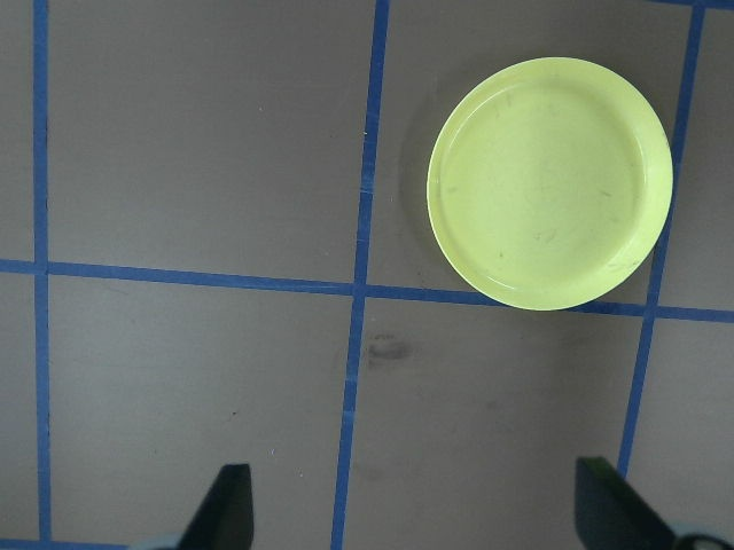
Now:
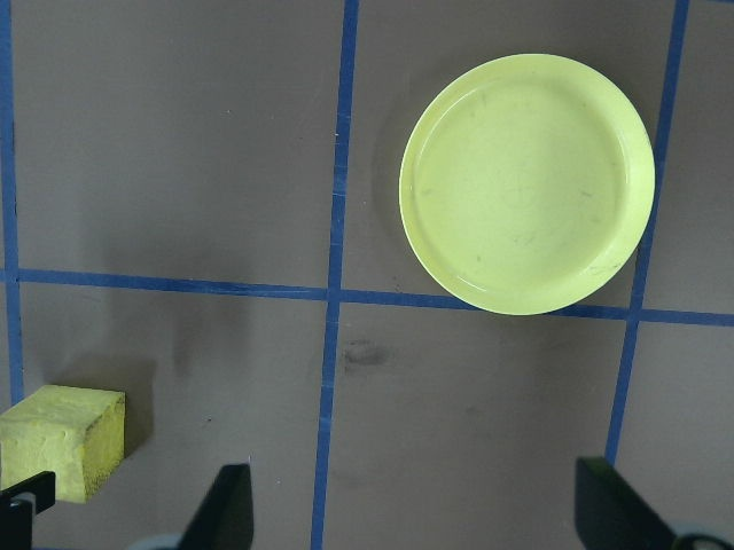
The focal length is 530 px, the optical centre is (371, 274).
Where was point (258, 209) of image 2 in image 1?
[287, 205]
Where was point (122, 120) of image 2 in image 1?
[155, 116]
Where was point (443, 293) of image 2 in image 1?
[467, 289]
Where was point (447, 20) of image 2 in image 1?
[475, 23]
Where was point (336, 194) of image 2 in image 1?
[364, 191]
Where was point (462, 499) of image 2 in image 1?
[481, 492]
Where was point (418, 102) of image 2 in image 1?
[444, 103]
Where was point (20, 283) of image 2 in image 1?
[48, 276]
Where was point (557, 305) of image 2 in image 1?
[577, 301]
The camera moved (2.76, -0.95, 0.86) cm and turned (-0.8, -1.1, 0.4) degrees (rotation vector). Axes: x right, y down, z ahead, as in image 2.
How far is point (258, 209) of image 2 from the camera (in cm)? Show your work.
In image 1: (287, 205)
Lens distortion: small
With the camera's turn undone = (287, 205) rotated by (0.8, 1.1, -0.4) degrees = (297, 198)
Disparity in x = 297 - 258 = 39 px
Pixels from centre = 297 - 371 = -74 px
Depth = (focal length * move right - pixels from centre * move ahead) / disparity = (530 * 2.76 - (-74) * 0.86) / 39 = (1462.8 - (-63.64)) / 39 = 1526.44 / 39 = 39.1 cm
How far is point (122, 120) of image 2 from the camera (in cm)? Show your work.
In image 1: (155, 116)
Lens distortion: small
With the camera's turn undone = (155, 116) rotated by (0.8, 1.1, -0.4) degrees = (165, 111)
Disparity in x = 165 - 122 = 43 px
Pixels from centre = 165 - 371 = -206 px
Depth = (focal length * move right - pixels from centre * move ahead) / disparity = (530 * 2.76 - (-206) * 0.86) / 43 = (1462.8 - (-177.16)) / 43 = 1639.96 / 43 = 38.1 cm
